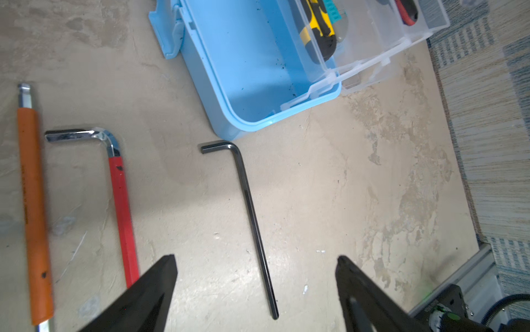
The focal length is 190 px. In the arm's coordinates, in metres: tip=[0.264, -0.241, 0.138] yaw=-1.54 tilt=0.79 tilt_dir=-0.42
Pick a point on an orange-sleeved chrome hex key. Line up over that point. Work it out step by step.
Orange-sleeved chrome hex key: at (39, 271)
Spot straight below the gripper: (207, 235)
Offset right in the image ~ -0.128 m
Offset up in the image ~ -0.017 m
Image right, in the arm's axes = (cos(yaw), sin(yaw)) = (cos(-1.54), sin(-1.54)) = (0.031, -1.000)
Image up, in the arm's axes = (-sin(yaw), cos(yaw)) = (1.000, 0.031)
Move = offset right * image right + offset up * image up = -0.128 * (0.031, -1.000) + (-0.017) * (1.000, 0.031) = (-0.021, 0.127) m
New position = tip + move = (0.264, -0.241) + (-0.021, 0.127) = (0.243, -0.114) m
Length of the move = sqrt((-0.021)**2 + 0.127**2) = 0.129 m
Already lined up (within 0.02 m)? 0.129 >= 0.02, so no
